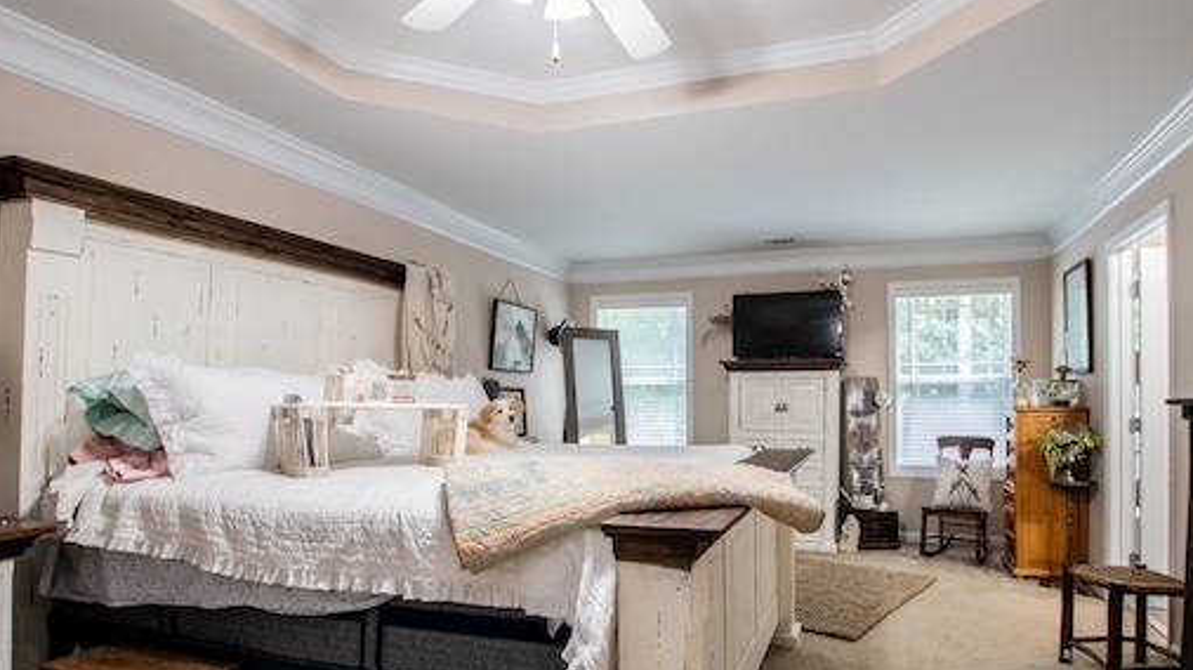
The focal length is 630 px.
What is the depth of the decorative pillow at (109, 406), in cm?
197.8
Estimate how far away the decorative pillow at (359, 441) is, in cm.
233.2
